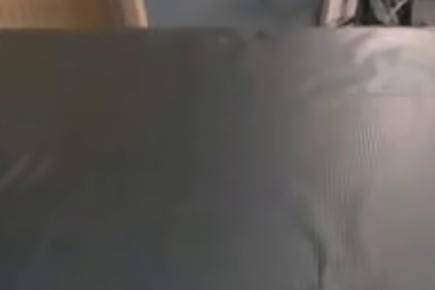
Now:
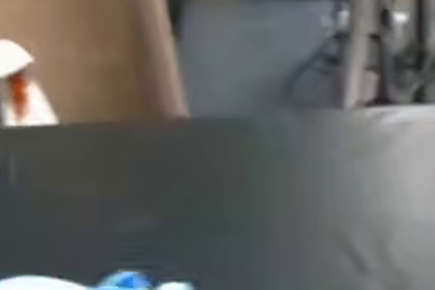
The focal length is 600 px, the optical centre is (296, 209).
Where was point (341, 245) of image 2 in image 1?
[297, 219]
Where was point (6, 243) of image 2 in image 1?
out of view
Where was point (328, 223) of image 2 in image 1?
[283, 185]
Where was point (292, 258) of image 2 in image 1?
[228, 236]
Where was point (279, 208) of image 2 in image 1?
[220, 160]
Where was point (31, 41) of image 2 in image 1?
out of view
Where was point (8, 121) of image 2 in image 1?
out of view
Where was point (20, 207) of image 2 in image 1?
out of view
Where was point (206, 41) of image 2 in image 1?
out of view
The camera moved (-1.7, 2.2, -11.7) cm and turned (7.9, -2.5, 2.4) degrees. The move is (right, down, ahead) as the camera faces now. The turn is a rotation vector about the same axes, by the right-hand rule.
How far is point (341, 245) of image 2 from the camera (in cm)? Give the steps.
Match in image 1: (297, 219)
Lens distortion: small
With the camera's turn undone = (297, 219) rotated by (-7.9, 2.5, -2.4) degrees = (326, 302)
Parallax in y = 302 − 245 = 57 px
Pixels from centre = 302 − 209 = 93 px
Depth = (focal length × move down − pixels from centre × move ahead) ÷ parallax = (600 × 2.2 − 93 × (-11.7)) ÷ 57 = (1320 − (-1088.1)) ÷ 57 = 2408.1 ÷ 57 = 42.2 cm
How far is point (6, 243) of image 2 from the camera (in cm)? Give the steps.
Match in image 1: out of view, so can't triangulate
Depth ≈ 46.9 cm
